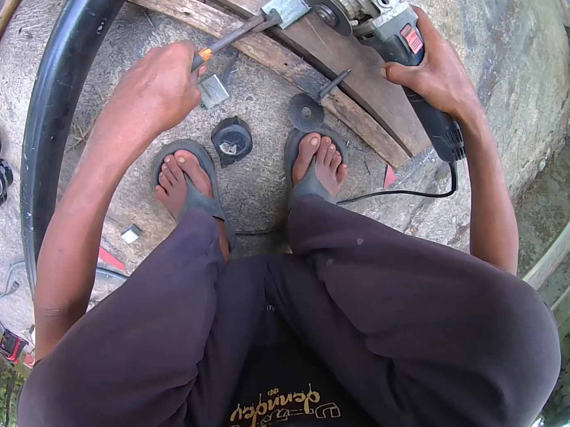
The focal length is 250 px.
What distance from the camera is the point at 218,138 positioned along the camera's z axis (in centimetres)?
33.3

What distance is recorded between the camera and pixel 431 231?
0.579m

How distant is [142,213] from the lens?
1.369ft

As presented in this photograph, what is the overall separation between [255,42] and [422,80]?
0.629ft

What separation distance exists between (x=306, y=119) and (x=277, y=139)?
0.060m

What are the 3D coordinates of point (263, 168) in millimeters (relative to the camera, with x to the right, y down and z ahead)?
(-35, -76, 415)

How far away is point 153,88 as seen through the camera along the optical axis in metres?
0.160

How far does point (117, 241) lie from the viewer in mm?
442

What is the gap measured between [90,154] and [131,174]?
245 millimetres

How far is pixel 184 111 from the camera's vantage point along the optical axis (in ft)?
0.640

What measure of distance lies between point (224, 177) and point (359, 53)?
29.0 centimetres

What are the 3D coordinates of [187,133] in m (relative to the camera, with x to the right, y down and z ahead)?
(-0.148, -0.126, 0.353)

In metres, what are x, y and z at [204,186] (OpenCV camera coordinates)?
(-0.123, -0.042, 0.368)

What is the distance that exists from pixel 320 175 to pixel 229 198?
0.164 meters

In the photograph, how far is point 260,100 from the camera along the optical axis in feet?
1.139

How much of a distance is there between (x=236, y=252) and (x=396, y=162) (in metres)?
0.354

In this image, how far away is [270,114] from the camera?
1.187ft

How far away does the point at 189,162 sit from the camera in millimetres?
353
